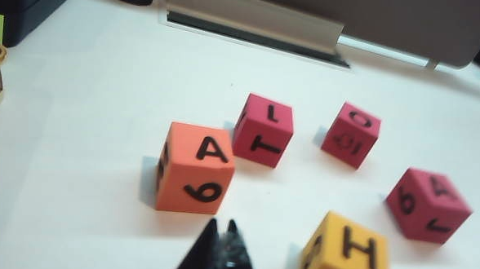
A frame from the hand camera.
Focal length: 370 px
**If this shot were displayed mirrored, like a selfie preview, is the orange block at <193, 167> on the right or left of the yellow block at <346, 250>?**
Right.

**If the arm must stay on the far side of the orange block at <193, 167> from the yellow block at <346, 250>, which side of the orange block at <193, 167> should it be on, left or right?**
Left.

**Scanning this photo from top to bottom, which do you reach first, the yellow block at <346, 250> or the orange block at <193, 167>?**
The orange block.

